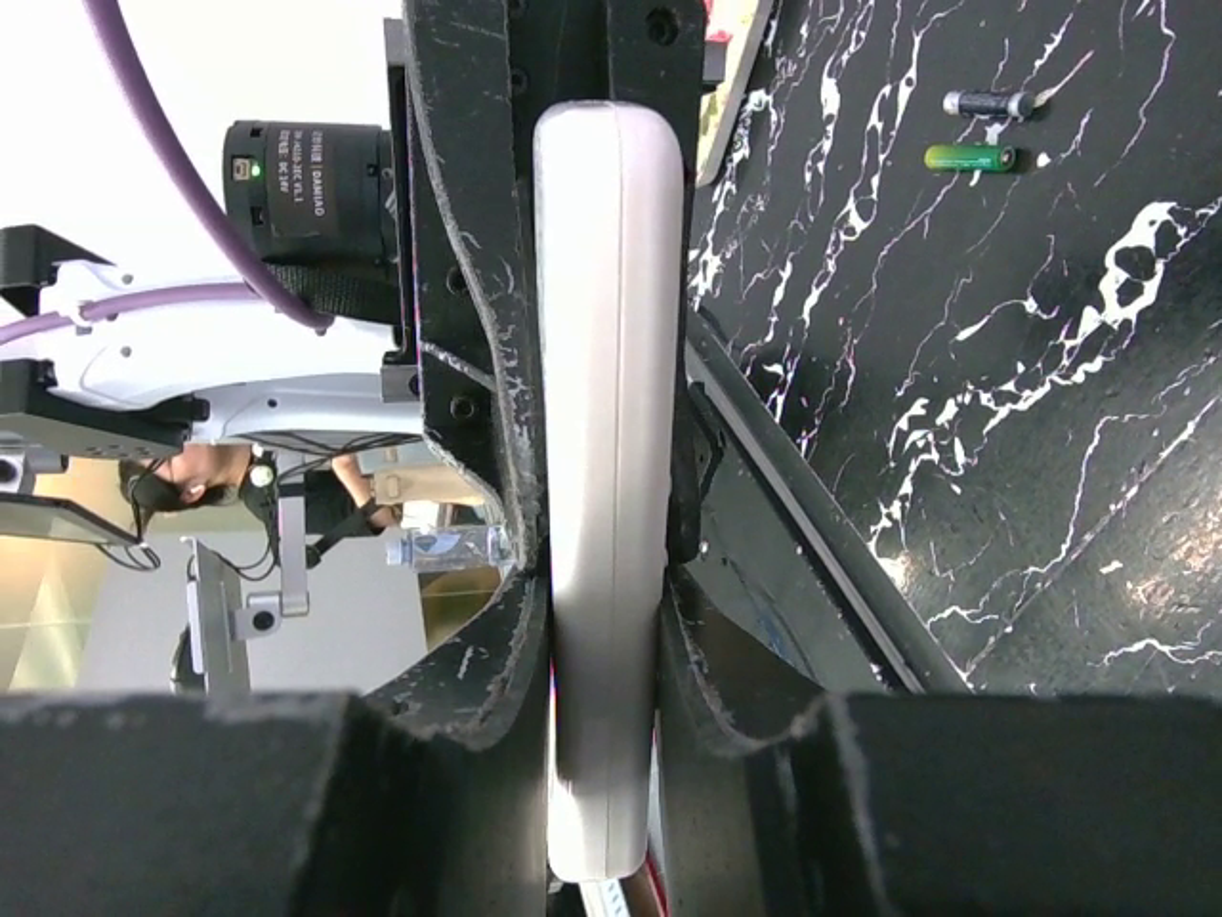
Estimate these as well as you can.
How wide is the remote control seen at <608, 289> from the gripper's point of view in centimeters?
approx. 1.7 cm

